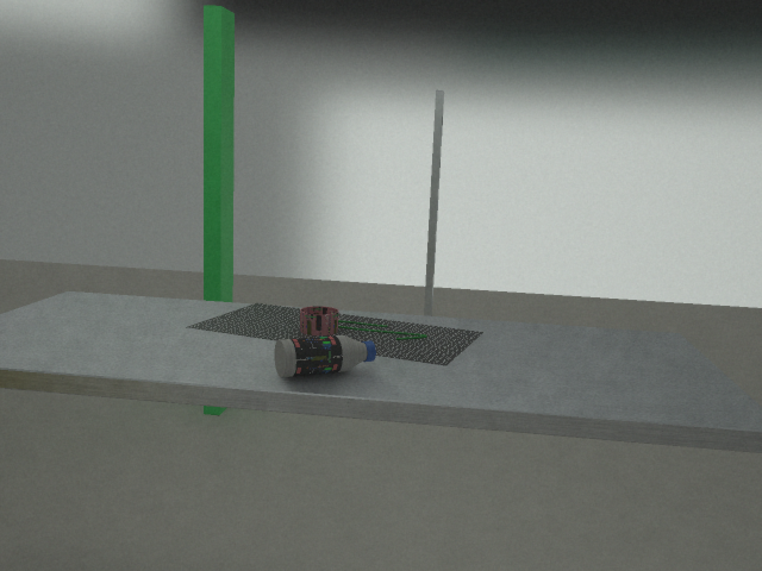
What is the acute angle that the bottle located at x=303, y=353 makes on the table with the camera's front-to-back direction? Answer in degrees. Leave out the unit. 65
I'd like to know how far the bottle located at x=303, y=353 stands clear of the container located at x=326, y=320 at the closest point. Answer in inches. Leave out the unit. 6.9
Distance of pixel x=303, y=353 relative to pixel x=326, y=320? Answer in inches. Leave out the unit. 9.8
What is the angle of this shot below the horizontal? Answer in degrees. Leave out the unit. 10
